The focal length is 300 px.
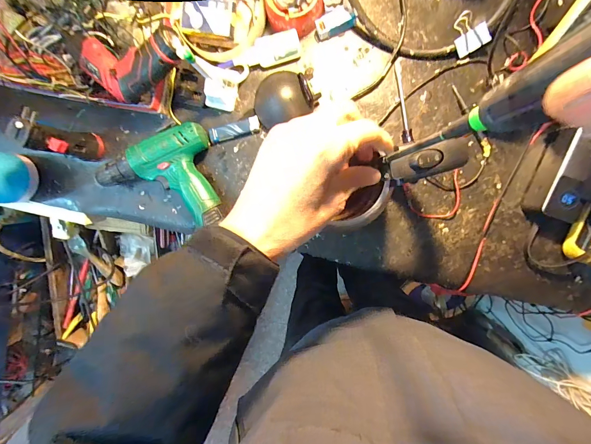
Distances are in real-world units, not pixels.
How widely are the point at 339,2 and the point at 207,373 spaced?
50.4 centimetres

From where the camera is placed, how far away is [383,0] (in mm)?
460

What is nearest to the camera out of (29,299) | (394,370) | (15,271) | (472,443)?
(472,443)

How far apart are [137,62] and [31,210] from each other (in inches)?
13.29

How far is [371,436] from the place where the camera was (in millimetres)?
213

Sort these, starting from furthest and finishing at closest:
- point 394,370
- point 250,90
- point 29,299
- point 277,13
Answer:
point 29,299 → point 250,90 → point 277,13 → point 394,370

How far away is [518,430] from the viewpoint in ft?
0.673

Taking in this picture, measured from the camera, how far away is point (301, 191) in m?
0.205

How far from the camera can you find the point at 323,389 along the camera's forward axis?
26.1 cm

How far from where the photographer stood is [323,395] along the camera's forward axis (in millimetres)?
252

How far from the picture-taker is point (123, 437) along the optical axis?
0.182 m

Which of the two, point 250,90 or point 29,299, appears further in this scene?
point 29,299

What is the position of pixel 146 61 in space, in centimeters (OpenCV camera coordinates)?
(-19.6, -21.1, 39.9)

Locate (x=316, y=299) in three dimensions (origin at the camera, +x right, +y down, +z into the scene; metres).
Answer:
(0.053, 0.192, 0.748)

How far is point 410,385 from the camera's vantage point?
0.262m

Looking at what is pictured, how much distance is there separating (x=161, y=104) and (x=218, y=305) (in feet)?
1.305

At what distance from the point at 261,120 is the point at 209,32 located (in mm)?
141

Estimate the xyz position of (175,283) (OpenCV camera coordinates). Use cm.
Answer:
(-7.8, 4.0, 19.7)

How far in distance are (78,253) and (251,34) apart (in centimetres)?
57.6

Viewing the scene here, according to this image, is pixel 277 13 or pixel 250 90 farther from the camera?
pixel 250 90

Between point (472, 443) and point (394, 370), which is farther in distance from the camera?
point (394, 370)

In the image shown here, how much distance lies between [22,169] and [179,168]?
0.273m

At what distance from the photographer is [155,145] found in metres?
0.455
